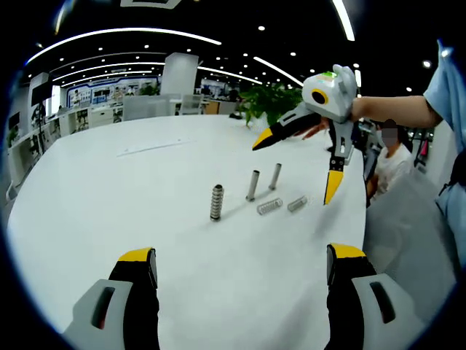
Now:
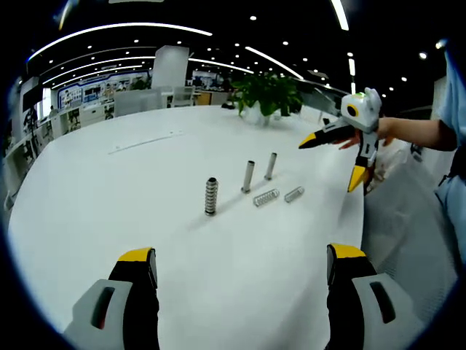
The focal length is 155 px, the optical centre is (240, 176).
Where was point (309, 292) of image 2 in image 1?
[309, 298]
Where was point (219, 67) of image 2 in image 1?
[228, 76]
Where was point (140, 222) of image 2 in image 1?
[145, 224]
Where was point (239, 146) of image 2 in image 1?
[246, 156]
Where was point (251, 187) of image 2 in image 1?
[255, 196]
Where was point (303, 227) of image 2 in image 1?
[305, 236]
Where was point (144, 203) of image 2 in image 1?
[150, 206]
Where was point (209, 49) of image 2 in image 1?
[218, 58]
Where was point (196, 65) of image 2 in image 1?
[205, 73]
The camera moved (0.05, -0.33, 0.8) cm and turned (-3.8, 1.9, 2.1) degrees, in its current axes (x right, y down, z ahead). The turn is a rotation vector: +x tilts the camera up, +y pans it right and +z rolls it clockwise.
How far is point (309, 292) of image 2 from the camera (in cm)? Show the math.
Match in image 1: (309, 298)
Lens distortion: too large to triangulate
Depth ~ 13.0 cm
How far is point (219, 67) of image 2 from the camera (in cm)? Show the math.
Match in image 1: (228, 76)
Lens distortion: too large to triangulate
Depth ~ 516.0 cm
